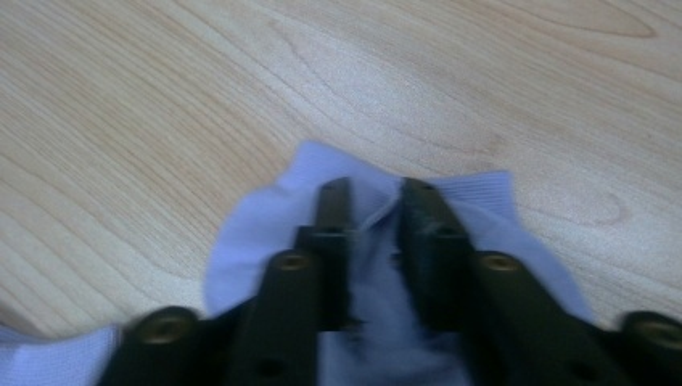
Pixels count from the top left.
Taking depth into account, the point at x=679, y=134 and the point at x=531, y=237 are 6.3 centimeters apart.
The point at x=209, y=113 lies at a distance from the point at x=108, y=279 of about 6.9 centimeters.
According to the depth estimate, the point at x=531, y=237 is 10.0 centimeters from the camera.
